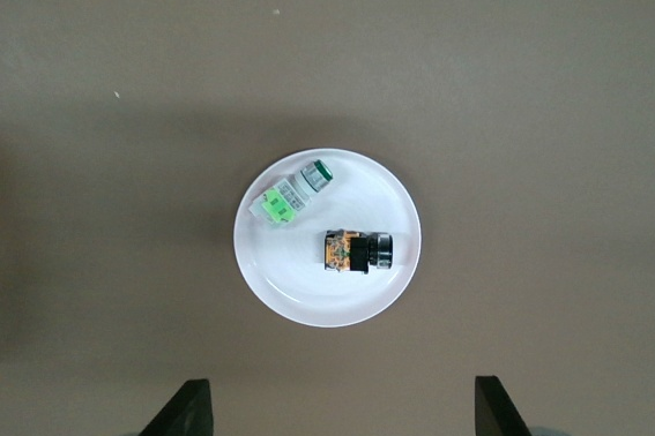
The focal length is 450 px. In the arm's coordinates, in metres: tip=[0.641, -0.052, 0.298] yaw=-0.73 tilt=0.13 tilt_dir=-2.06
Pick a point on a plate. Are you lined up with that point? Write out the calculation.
Plate: at (365, 198)
Going straight down, the gripper lands at: (349, 213)
Offset right in the image ≈ 0.016 m
Offset up in the image ≈ 0.014 m
Image right, in the arm's axes = (cos(yaw), sin(yaw)) = (cos(-0.73), sin(-0.73)) = (0.745, -0.667)
Image up, in the arm's axes = (-sin(yaw), cos(yaw)) = (0.667, 0.745)
Move = offset right × image right + offset up × image up = 0.016 × (0.745, -0.667) + 0.014 × (0.667, 0.745) = (0.021, 0.000) m
New position = tip + move = (0.641, -0.052) + (0.021, 0.000) = (0.662, -0.052) m
Distance to move = √(0.021² + 0.000²) = 0.021 m
Lined up (within 0.02 m)? 0.021 ≥ 0.02, so no
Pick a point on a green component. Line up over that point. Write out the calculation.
Green component: at (275, 204)
Going straight down, the gripper lands at: (349, 213)
Offset right in the image ≈ -0.069 m
Offset up in the image ≈ 0.016 m
Image right, in the arm's axes = (cos(yaw), sin(yaw)) = (cos(-0.73), sin(-0.73)) = (0.745, -0.667)
Image up, in the arm's axes = (-sin(yaw), cos(yaw)) = (0.667, 0.745)
Move = offset right × image right + offset up × image up = -0.069 × (0.745, -0.667) + 0.016 × (0.667, 0.745) = (-0.041, 0.058) m
New position = tip + move = (0.641, -0.052) + (-0.041, 0.058) = (0.600, 0.006) m
Distance to move = √((-0.041)² + 0.058²) = 0.071 m
Lined up before moving (within 0.02 m)? 0.071 ≥ 0.02, so no
